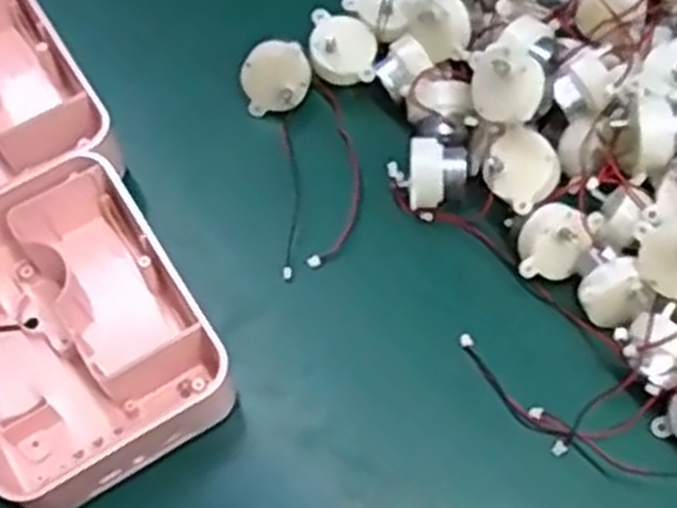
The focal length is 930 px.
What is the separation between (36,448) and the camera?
38.4cm

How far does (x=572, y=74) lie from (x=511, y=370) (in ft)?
0.440

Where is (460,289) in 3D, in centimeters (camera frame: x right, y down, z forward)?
(5.6, 1.6, 41.9)

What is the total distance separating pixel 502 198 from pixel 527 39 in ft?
0.251

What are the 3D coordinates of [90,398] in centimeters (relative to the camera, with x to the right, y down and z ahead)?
(-10.5, 6.2, 39.6)

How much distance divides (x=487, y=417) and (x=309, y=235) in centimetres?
11.7

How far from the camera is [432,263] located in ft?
1.400

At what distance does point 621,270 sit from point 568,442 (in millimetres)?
75

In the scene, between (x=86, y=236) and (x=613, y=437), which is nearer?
(x=613, y=437)

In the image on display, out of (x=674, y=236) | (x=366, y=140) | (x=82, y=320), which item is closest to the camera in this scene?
(x=674, y=236)

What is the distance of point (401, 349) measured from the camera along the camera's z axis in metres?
0.405

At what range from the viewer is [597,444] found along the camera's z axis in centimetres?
38.3

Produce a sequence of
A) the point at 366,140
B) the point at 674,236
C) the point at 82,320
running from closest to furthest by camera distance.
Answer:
the point at 674,236
the point at 82,320
the point at 366,140

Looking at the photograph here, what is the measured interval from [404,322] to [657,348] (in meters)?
0.108

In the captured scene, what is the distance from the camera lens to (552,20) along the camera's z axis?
44.4cm

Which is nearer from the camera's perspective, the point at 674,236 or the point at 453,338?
the point at 674,236

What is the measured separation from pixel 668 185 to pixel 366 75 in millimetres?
151

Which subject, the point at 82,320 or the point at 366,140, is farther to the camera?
the point at 366,140

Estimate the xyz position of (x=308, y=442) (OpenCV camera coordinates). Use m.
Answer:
(-0.012, 0.079, 0.389)

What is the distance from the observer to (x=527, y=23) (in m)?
0.429

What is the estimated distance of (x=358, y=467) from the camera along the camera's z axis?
38.5 centimetres

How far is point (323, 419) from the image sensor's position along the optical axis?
0.393 m

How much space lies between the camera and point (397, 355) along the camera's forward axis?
1.325ft
